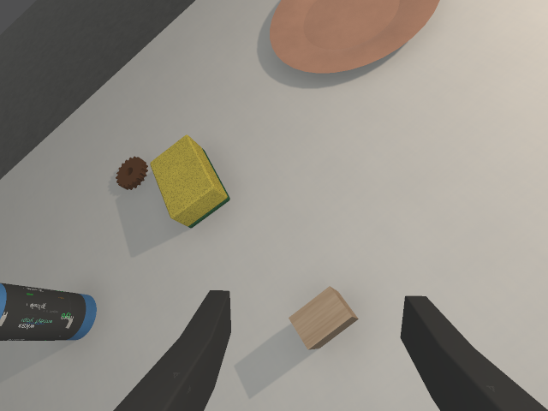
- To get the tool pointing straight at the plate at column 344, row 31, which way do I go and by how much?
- right by 56 millimetres and up by 191 millimetres
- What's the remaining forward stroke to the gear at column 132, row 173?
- about 323 millimetres
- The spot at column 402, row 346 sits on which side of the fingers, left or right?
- right
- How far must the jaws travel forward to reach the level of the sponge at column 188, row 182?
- about 240 millimetres
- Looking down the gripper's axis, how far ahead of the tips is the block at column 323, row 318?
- about 115 millimetres
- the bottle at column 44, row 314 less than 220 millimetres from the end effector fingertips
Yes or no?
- no
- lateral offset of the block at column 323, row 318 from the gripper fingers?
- right by 17 millimetres
